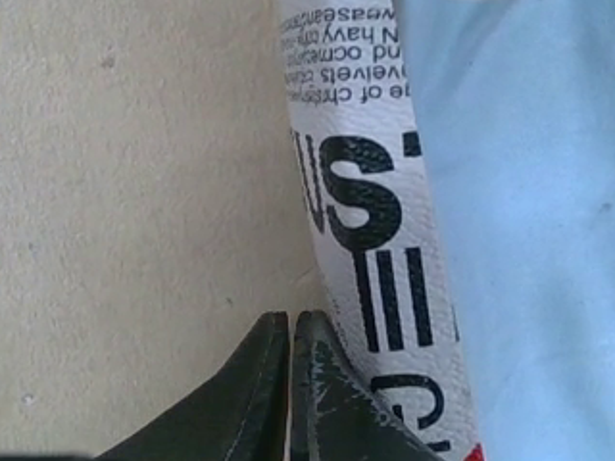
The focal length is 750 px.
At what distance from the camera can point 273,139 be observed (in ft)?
0.541

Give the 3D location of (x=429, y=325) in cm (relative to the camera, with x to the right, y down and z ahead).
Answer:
(1.8, 1.4, 11.1)

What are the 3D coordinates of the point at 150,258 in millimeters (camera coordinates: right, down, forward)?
(-33, 6, 161)

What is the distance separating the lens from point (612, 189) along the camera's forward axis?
16.6cm

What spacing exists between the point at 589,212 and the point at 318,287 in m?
0.064

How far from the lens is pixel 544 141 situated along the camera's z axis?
6.46 inches

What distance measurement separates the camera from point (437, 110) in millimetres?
161

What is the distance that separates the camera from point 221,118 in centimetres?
16.2

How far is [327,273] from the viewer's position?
0.117 m

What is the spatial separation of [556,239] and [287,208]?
0.061m

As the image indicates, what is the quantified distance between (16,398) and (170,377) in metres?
0.032

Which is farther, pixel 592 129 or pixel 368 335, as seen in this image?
pixel 592 129

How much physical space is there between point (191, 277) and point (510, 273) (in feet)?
0.232

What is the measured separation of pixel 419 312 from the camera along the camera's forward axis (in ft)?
0.363

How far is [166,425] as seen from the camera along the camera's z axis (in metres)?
0.089

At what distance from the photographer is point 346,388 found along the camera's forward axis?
3.99 inches

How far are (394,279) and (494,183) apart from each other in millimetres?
64

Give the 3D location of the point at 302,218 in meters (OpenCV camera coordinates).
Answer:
(-0.001, -0.003, 0.168)

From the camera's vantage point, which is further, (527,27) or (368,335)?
(527,27)

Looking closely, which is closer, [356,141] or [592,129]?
[356,141]
